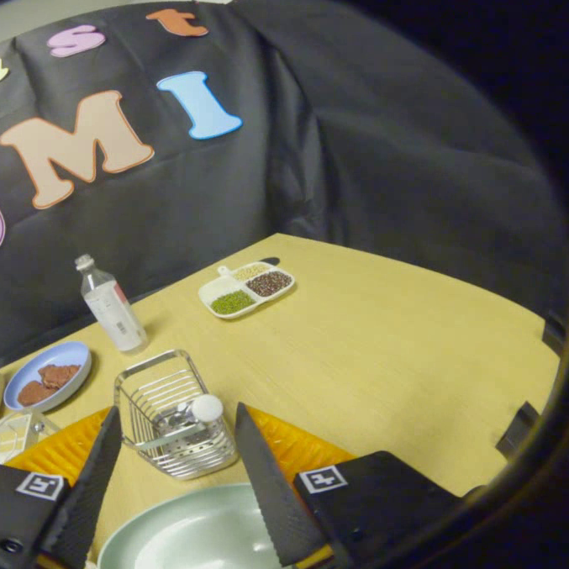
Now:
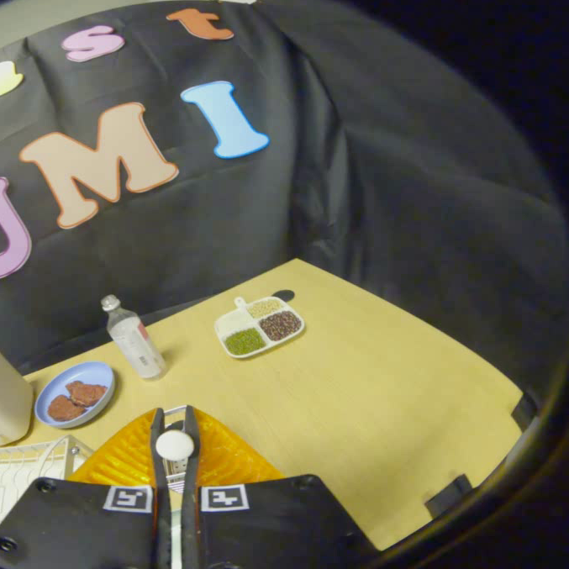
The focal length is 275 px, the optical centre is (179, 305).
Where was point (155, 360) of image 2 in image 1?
[136, 330]
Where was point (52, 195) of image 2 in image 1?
[28, 176]
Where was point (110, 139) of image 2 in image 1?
[87, 123]
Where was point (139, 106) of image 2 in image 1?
[116, 93]
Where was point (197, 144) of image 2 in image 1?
[173, 128]
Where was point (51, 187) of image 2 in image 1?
[28, 168]
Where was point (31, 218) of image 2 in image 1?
[6, 201]
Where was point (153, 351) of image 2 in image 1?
[132, 318]
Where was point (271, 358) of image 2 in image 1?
[263, 315]
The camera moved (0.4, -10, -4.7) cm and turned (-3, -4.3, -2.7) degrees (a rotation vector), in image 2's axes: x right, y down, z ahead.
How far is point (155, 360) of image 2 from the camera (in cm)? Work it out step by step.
In image 1: (136, 330)
Lens distortion: too large to triangulate
Estimated depth ≈ 50.6 cm
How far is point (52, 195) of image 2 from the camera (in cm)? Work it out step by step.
In image 1: (28, 176)
Lens distortion: too large to triangulate
Estimated depth ≈ 64.5 cm
